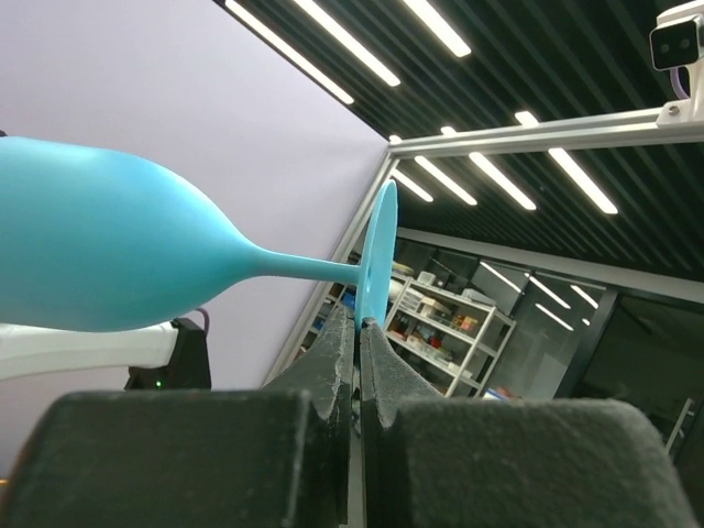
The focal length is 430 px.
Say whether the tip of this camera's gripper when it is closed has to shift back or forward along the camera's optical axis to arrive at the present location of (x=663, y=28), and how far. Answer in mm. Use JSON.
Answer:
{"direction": "forward", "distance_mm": 268}

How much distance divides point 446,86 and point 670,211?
5.565 ft

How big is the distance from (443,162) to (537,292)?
6.127 feet

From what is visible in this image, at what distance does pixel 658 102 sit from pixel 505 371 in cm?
315.9

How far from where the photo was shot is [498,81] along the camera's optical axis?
8.192ft

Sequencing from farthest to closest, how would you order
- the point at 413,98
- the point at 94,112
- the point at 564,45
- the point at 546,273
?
1. the point at 546,273
2. the point at 413,98
3. the point at 564,45
4. the point at 94,112

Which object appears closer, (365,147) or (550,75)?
(365,147)

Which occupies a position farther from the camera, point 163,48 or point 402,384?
point 163,48

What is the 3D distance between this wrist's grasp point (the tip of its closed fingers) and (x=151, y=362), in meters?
0.400

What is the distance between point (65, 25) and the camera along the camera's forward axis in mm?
669

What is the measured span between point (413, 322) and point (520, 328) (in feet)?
4.570

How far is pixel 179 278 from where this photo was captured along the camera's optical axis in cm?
15.6

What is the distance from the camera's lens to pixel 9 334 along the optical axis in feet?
1.157

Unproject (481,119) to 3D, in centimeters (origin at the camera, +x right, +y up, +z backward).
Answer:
(84.7, 102.6, -295.5)

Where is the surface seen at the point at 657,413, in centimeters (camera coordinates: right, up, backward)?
(247.2, -120.2, -351.1)

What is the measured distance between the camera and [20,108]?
2.175 feet

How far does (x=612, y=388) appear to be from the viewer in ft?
12.610

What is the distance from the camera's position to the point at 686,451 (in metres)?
3.224

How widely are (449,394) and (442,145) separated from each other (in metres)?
4.106

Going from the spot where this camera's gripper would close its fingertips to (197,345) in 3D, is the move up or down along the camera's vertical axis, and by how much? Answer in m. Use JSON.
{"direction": "down", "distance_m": 0.071}

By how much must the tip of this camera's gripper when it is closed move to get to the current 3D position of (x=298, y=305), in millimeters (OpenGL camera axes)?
(-130, -63, -791)

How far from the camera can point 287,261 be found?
0.162 m

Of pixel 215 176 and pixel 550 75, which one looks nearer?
pixel 215 176

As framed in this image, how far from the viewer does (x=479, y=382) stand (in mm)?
4619

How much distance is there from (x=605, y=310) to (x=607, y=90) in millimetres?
2590

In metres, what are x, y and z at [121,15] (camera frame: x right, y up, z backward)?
(-0.391, 0.416, -0.700)

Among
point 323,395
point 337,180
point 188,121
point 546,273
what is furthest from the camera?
point 546,273
